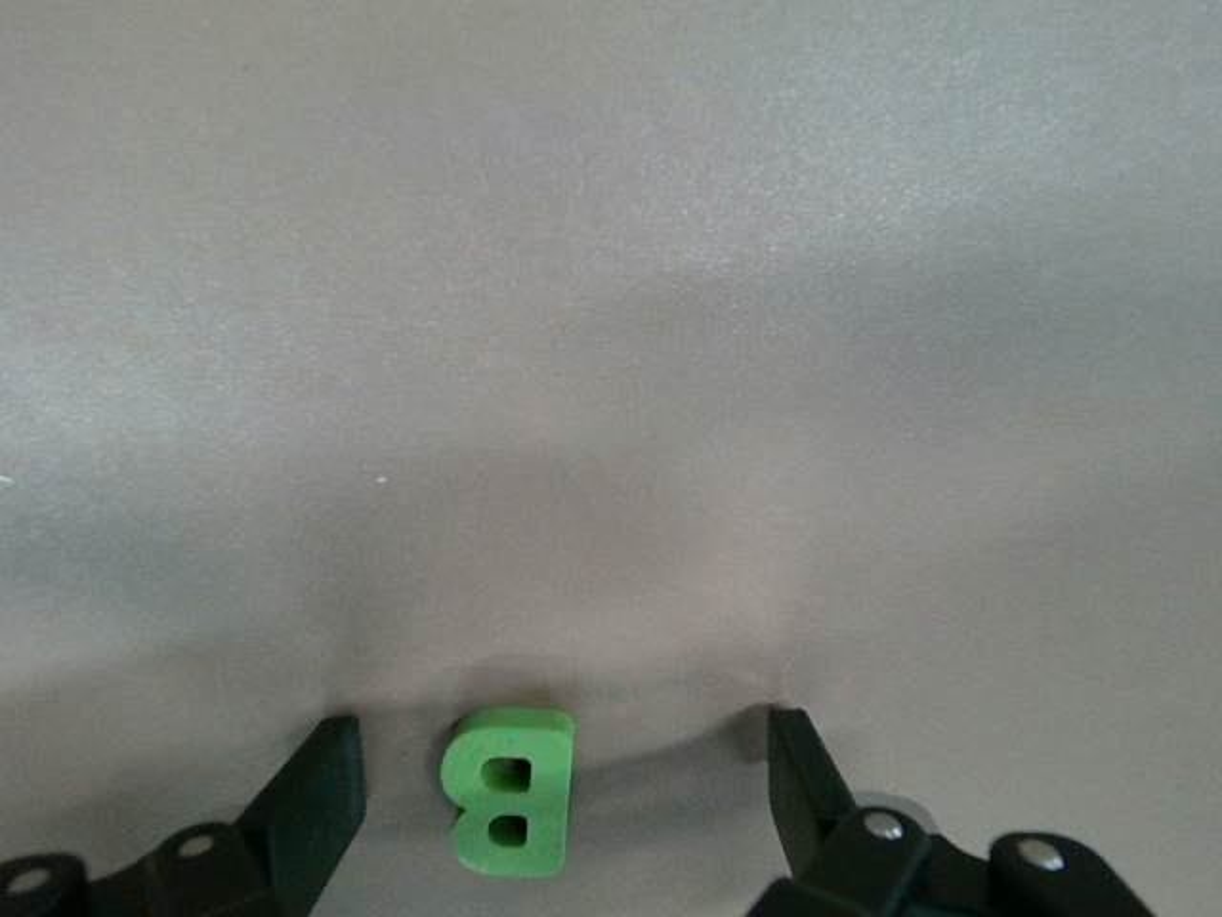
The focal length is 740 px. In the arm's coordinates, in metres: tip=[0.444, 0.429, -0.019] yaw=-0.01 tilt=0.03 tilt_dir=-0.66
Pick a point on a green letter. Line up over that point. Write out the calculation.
Green letter: at (506, 765)
Spot straight below the gripper: (567, 730)
Error right in the picture ≈ -0.011 m
Error up in the picture ≈ 0.001 m
Picture right, in the arm's axes = (cos(yaw), sin(yaw)) = (cos(-0.01), sin(-0.01)) = (1.000, -0.010)
Picture up, in the arm's axes = (-sin(yaw), cos(yaw)) = (0.010, 1.000)
Move = error right * picture right + error up * picture up = -0.011 * (1.000, -0.010) + 0.001 * (0.010, 1.000) = (-0.011, 0.001) m
Target = tip + move = (0.444, 0.429) + (-0.011, 0.001) = (0.433, 0.430) m
Distance to move = sqrt((-0.011)^2 + 0.001^2) = 0.011 m
Lined up already (within 0.02 m)? 0.011 < 0.02, so yes
